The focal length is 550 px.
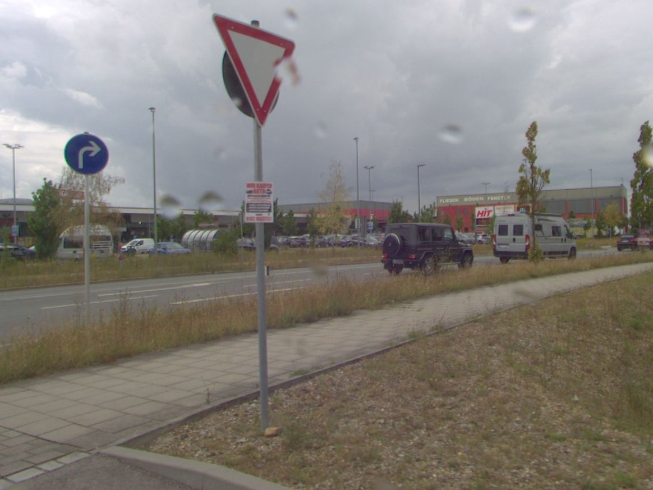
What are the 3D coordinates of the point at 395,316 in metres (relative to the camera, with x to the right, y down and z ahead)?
(1.23, 1.21, 9.74)

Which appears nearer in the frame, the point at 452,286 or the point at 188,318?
the point at 188,318

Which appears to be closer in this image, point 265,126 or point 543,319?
point 265,126

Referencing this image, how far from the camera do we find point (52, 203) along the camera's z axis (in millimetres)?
33894

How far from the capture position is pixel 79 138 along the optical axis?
325 inches

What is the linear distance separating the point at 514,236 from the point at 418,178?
1946 cm

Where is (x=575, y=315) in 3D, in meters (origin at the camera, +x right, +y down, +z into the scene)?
(4.16, 1.12, 8.99)

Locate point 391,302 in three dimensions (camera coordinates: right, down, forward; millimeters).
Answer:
(1376, 1162, 11599)

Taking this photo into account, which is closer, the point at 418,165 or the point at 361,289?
the point at 361,289

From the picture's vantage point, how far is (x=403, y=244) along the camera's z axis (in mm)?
20480

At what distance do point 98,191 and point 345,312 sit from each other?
2347cm

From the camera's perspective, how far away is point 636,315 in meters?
10.1

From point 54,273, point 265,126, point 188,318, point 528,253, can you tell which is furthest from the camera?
point 54,273

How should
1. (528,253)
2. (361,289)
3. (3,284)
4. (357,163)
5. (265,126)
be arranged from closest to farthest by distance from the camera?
(265,126) → (361,289) → (3,284) → (528,253) → (357,163)

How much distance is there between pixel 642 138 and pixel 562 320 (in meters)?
26.0

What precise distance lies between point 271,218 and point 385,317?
117 feet

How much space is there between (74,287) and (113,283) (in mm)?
1357

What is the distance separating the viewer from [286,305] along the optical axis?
956 cm

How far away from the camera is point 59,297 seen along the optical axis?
1534 cm

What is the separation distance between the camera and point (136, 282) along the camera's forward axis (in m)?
20.7

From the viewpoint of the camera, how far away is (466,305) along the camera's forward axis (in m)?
10.7

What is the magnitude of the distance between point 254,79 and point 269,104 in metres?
0.22

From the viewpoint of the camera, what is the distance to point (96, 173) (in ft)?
27.5
